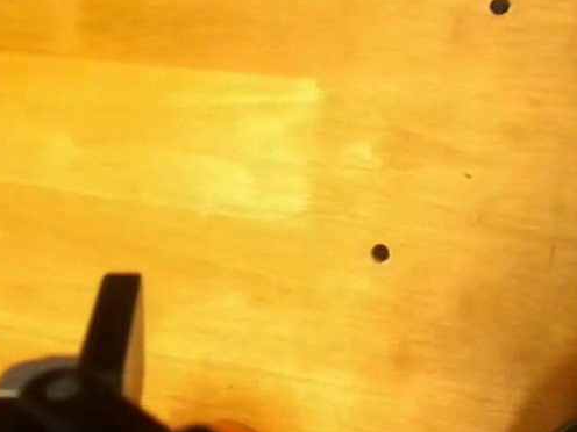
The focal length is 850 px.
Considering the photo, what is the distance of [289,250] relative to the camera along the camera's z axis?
44.7 centimetres

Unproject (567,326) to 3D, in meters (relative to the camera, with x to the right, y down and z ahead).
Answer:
(0.130, 0.052, 0.414)

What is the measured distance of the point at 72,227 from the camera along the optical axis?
480 mm

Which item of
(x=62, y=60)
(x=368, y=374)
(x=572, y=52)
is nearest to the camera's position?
(x=572, y=52)

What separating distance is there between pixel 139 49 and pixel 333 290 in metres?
0.170

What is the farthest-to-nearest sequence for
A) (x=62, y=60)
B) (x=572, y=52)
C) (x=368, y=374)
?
(x=62, y=60), (x=368, y=374), (x=572, y=52)

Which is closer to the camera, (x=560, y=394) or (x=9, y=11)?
(x=560, y=394)

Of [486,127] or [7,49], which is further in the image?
[7,49]

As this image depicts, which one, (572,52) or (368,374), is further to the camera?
(368,374)

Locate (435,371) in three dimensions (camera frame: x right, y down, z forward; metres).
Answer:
(0.072, 0.077, 0.430)

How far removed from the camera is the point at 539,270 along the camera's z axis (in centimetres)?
41.6

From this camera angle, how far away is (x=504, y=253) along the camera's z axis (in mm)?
420

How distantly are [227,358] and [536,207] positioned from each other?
0.176 m

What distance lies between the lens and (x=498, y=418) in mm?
423

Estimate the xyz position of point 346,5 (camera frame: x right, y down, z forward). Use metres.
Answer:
(0.029, -0.107, 0.435)

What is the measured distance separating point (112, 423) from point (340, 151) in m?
0.342

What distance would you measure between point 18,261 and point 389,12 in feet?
0.826

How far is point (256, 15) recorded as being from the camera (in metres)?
0.448

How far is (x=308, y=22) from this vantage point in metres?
0.440

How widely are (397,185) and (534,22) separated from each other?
0.099 metres

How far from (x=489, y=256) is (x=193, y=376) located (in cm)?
16.8

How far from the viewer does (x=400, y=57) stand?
42.9cm

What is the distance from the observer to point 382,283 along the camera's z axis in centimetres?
43.5
